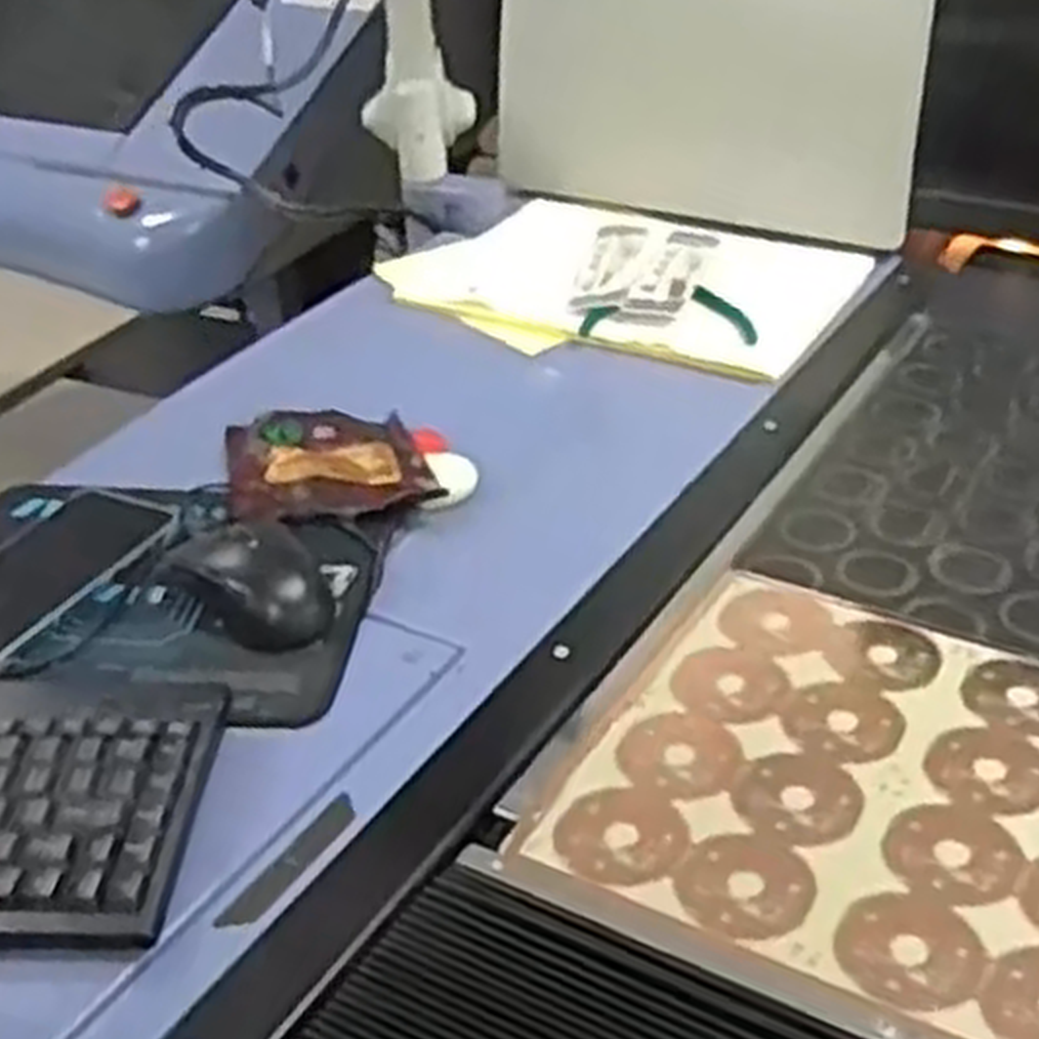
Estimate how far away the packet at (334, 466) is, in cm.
85.5
